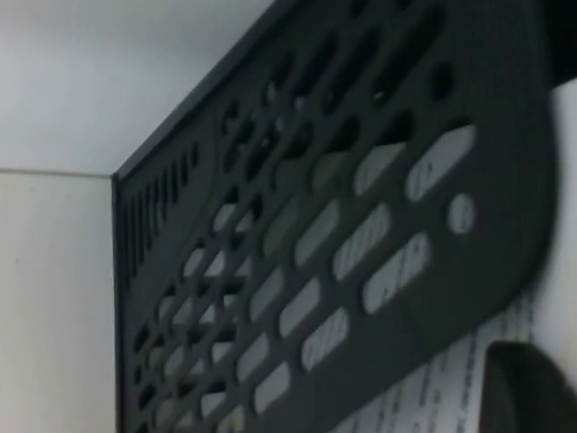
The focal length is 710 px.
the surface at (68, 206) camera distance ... 35 centimetres
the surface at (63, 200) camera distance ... 35 centimetres
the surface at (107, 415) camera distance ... 33 centimetres
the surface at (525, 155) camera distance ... 12 centimetres
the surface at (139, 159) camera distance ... 32 centimetres
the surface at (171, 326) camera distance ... 28 centimetres
